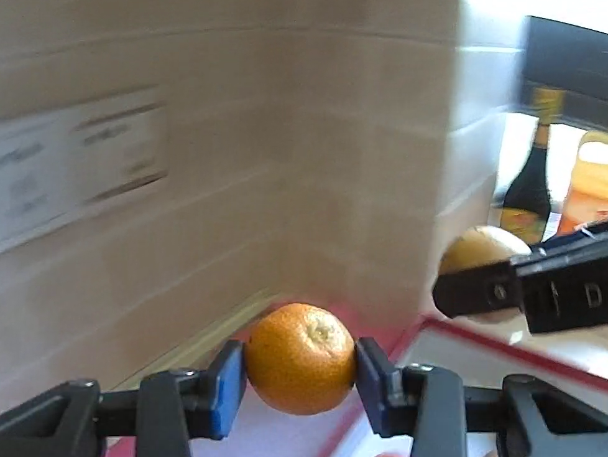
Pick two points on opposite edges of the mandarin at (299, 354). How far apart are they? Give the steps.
True size ≈ 3.5 cm
Edges: (296, 302), (303, 416)
Apparent size = √((303 − 296)² + (416 − 302)²) = 114 px
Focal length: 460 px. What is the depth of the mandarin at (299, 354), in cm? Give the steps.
Depth = focal length × true size ÷ apparent size = 460 × 3.5 ÷ 114 = 14.1 cm
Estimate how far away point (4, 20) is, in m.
0.222
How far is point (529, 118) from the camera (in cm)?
55.3
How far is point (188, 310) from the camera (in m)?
0.457
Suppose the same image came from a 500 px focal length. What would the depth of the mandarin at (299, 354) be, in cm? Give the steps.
Depth = focal length × true size ÷ apparent size = 500 × 3.5 ÷ 114 = 15.4 cm
